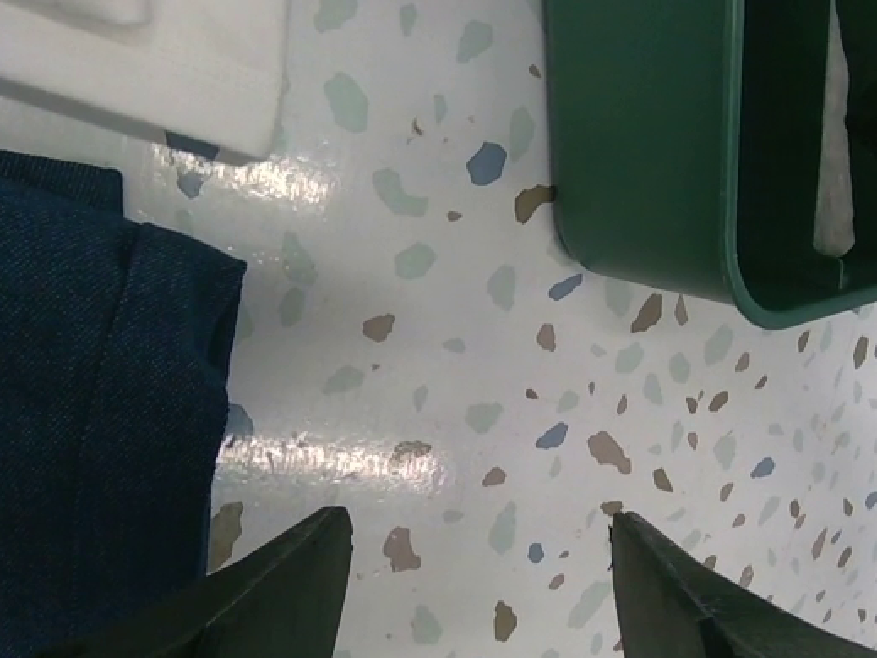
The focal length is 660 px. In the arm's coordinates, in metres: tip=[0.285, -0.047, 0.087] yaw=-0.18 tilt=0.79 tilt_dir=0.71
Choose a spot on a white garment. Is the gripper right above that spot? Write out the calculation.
White garment: pixel (198, 71)
Spot straight below the gripper: (355, 433)
Error right in the picture ≈ -0.040 m
Error up in the picture ≈ 0.097 m
Picture right, in the arm's axes = (cos(yaw), sin(yaw)) = (cos(-0.18), sin(-0.18)) = (0.984, -0.179)
Picture up, in the arm's axes = (-sin(yaw), cos(yaw)) = (0.179, 0.984)
Move = error right * picture right + error up * picture up = -0.040 * (0.984, -0.179) + 0.097 * (0.179, 0.984) = (-0.022, 0.103) m
Target = tip + move = (0.285, -0.047) + (-0.022, 0.103) = (0.263, 0.056) m
Length of the move = sqrt((-0.022)^2 + 0.103^2) = 0.105 m
Lined up (within 0.02 m)? 0.105 >= 0.02, so no
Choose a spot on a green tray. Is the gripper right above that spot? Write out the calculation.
Green tray: pixel (686, 110)
Spot straight below the gripper: (355, 433)
Error right in the picture ≈ 0.064 m
Error up in the picture ≈ 0.093 m
Picture right, in the arm's axes = (cos(yaw), sin(yaw)) = (cos(-0.18), sin(-0.18)) = (0.984, -0.179)
Picture up, in the arm's axes = (-sin(yaw), cos(yaw)) = (0.179, 0.984)
Move = error right * picture right + error up * picture up = 0.064 * (0.984, -0.179) + 0.093 * (0.179, 0.984) = (0.080, 0.080) m
Target = tip + move = (0.285, -0.047) + (0.080, 0.080) = (0.365, 0.033) m
Length of the move = sqrt(0.080^2 + 0.080^2) = 0.113 m
Lined up (within 0.02 m)? 0.113 >= 0.02, so no
